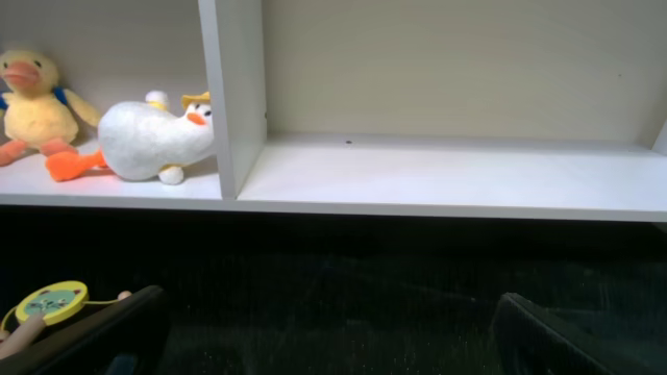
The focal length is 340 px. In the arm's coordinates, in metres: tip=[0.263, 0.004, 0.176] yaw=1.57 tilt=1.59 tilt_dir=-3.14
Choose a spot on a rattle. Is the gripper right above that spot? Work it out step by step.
Rattle: pixel (47, 305)
Where the gripper would land: below the image
Error right in the image ≈ -0.247 m
Error up in the image ≈ 0.134 m
Image right, in the arm's axes = (cos(yaw), sin(yaw)) = (cos(1.57), sin(1.57)) = (0.001, 1.000)
Image up, in the arm's axes = (-sin(yaw), cos(yaw)) = (-1.000, 0.001)
Move = error right × image right + error up × image up = -0.247 × (0.001, 1.000) + 0.134 × (-1.000, 0.001) = (-0.134, -0.247) m
Target = tip + move = (0.263, 0.004) + (-0.134, -0.247) = (0.129, -0.243) m
Length of the move = √((-0.134)² + (-0.247)²) = 0.281 m
Lined up (within 0.02 m)? 0.281 ≥ 0.02, so no
